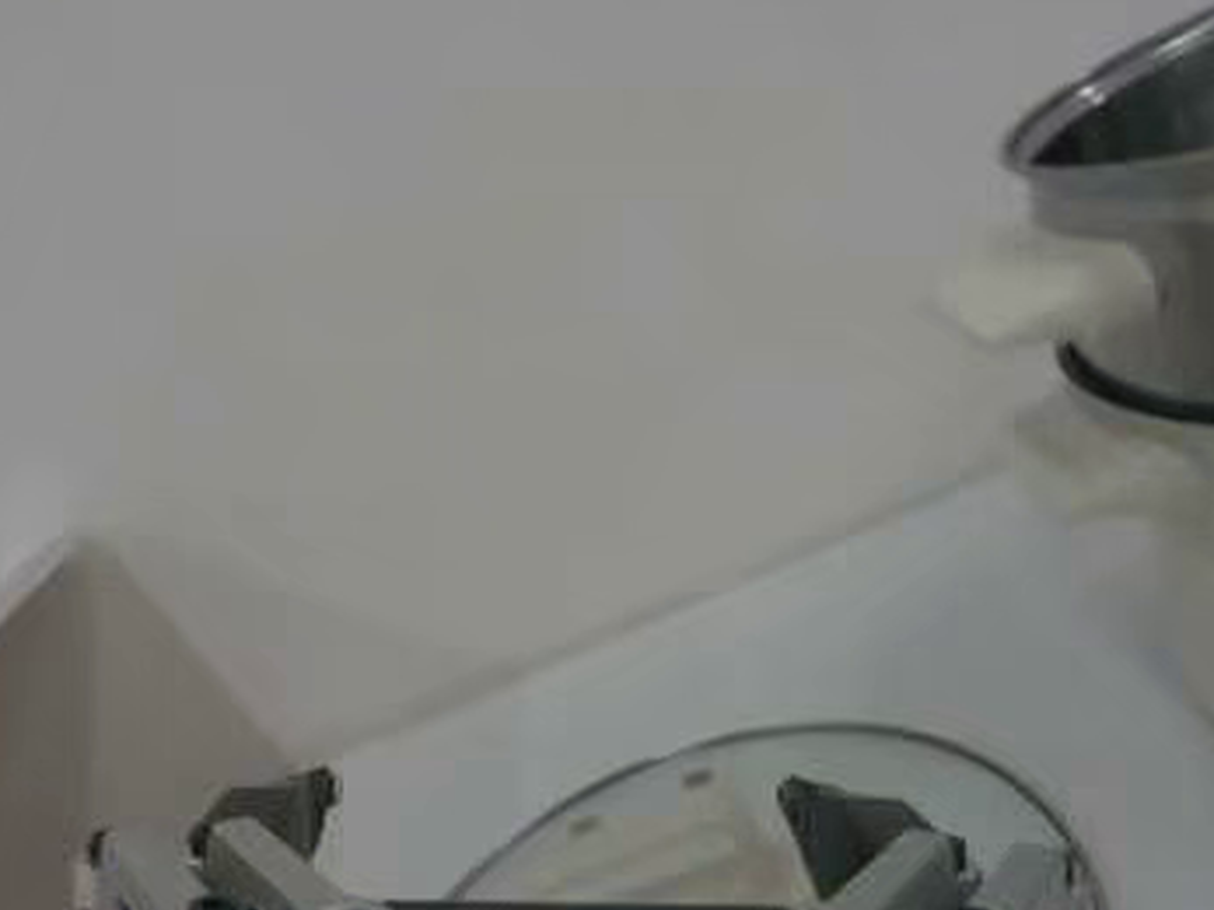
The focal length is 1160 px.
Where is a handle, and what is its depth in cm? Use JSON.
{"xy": [1044, 285], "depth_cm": 32.1}
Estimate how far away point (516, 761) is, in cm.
61.2
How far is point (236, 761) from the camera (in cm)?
73.9
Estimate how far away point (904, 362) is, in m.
0.64
